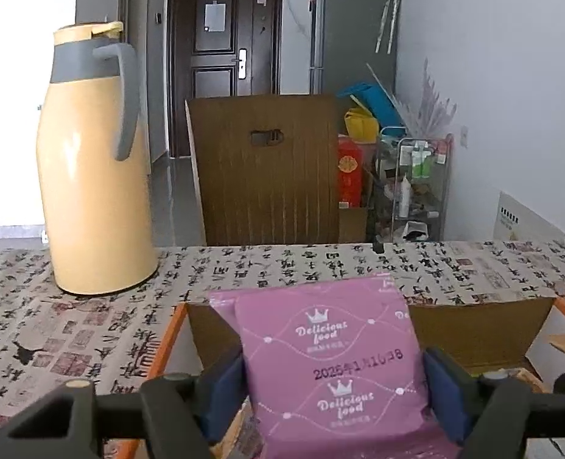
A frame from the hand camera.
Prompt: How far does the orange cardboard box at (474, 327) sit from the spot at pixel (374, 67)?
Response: 283.5cm

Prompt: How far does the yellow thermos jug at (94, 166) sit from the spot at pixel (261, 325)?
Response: 39.5cm

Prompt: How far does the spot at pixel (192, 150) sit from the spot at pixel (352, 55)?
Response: 212.6cm

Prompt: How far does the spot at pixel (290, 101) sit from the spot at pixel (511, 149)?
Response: 81.2cm

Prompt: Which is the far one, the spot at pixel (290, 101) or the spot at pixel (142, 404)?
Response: the spot at pixel (290, 101)

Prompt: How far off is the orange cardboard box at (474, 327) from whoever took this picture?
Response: 35.7cm

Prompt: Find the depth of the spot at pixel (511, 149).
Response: 141.8cm

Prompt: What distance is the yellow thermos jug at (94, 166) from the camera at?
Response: 46.8cm

